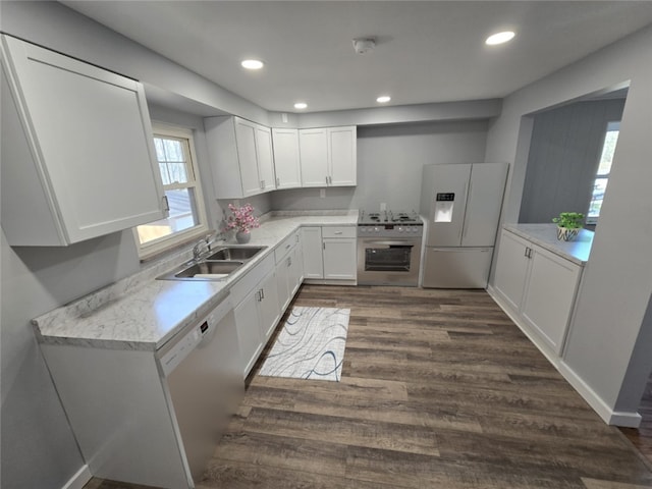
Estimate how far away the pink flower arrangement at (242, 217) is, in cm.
265.4
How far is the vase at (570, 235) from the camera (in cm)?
235.9
